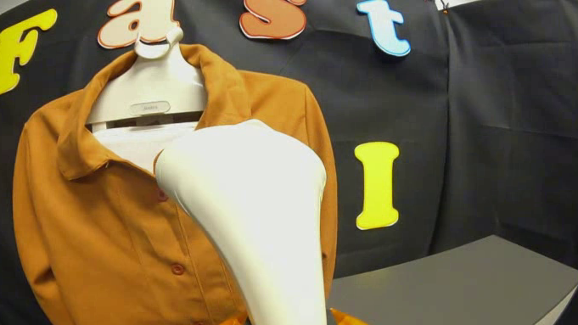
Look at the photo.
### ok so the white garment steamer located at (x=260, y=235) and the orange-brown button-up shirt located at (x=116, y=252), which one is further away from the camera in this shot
The orange-brown button-up shirt

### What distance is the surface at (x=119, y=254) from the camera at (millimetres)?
Approx. 256 millimetres

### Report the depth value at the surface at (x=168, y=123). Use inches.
Approx. 12 inches

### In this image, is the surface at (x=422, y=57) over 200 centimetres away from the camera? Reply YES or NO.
NO

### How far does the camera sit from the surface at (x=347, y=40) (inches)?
Approx. 32 inches

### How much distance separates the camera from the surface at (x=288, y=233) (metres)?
Approx. 0.11 metres

